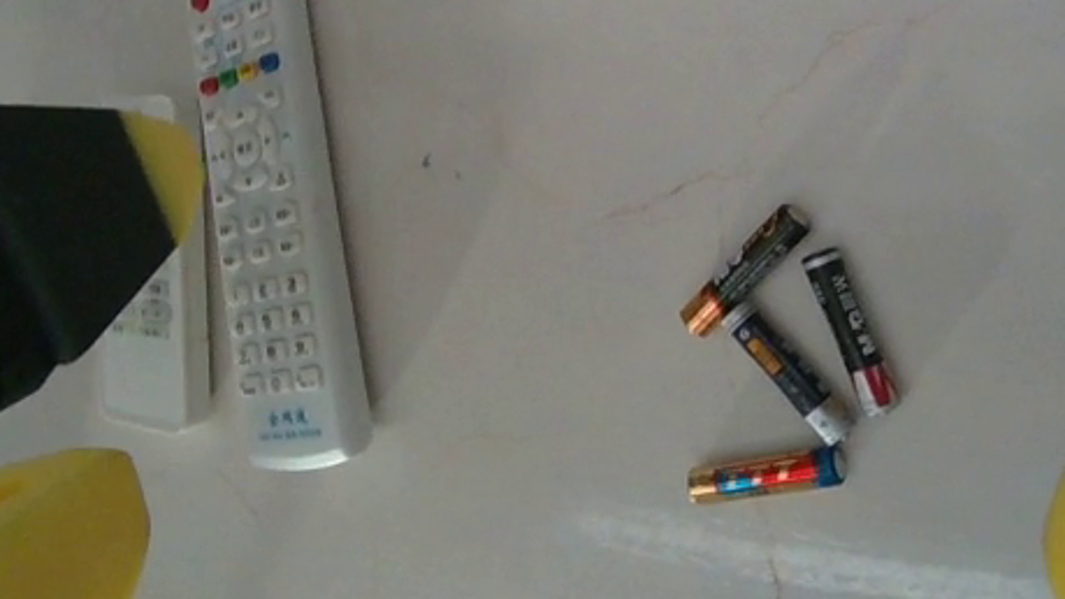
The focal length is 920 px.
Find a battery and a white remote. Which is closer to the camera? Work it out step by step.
Battery: at (785, 228), depth ≈ 23.6 cm
White remote: at (291, 316), depth ≈ 30.8 cm
Comparison: 23.6 < 30.8
Closer to the camera: battery
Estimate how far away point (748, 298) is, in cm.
24.8
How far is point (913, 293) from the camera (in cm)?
22.8
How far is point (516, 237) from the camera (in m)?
0.285
